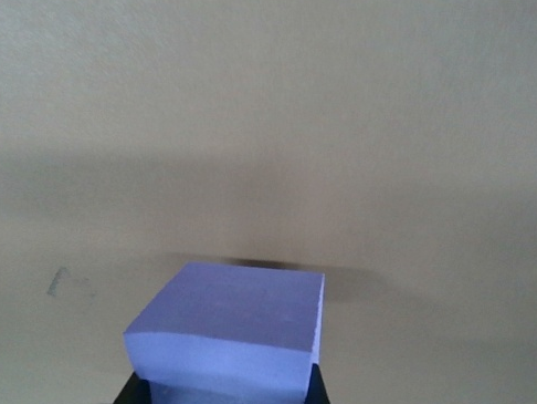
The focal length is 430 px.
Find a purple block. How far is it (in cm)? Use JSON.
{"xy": [224, 343], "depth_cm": 12.6}
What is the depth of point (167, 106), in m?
0.19
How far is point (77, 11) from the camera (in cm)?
18.7
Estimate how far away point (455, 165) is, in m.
0.18
